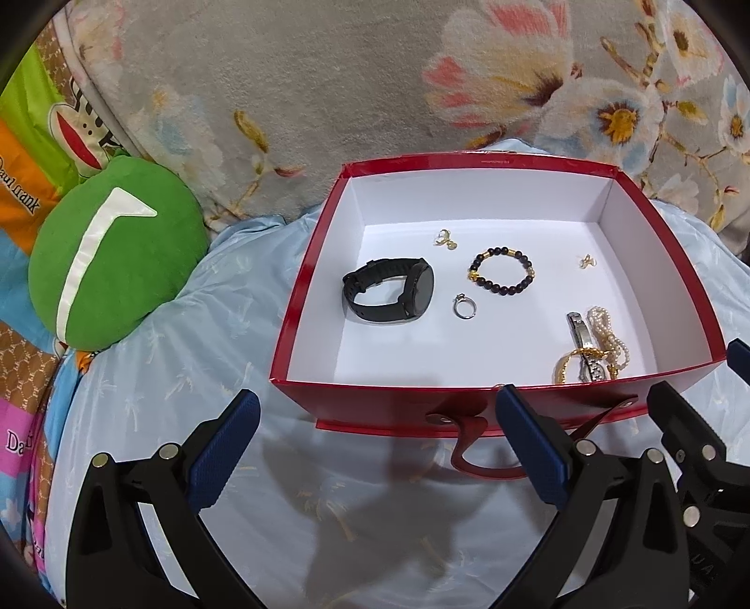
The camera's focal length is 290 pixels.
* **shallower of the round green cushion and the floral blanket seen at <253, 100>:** The floral blanket
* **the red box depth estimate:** 23.3 cm
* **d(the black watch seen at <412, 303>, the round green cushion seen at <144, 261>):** 38.8 cm
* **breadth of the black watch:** 8.1 cm
